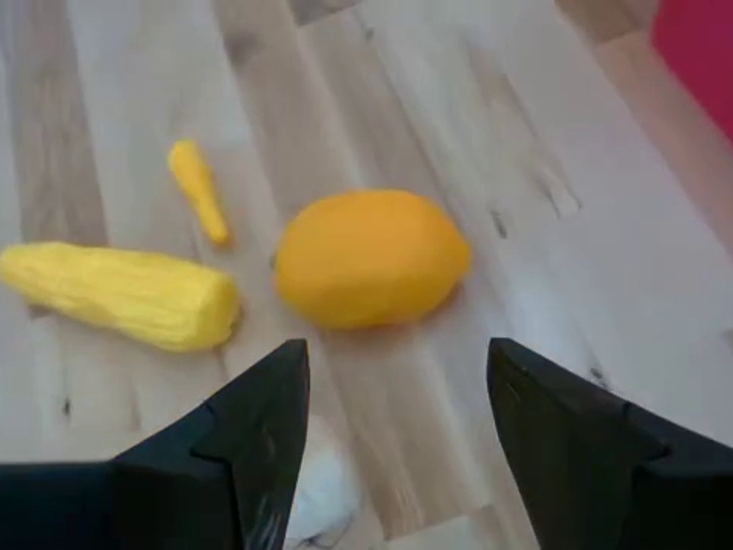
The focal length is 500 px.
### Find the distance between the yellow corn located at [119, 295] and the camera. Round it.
The depth is 20cm.

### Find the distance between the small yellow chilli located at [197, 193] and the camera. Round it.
The depth is 24cm.

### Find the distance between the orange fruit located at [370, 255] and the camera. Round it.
The depth is 18cm.

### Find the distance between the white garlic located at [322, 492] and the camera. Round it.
The depth is 16cm.

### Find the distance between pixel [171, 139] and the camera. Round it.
The depth is 27cm.

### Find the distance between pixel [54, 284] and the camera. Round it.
The depth is 21cm.

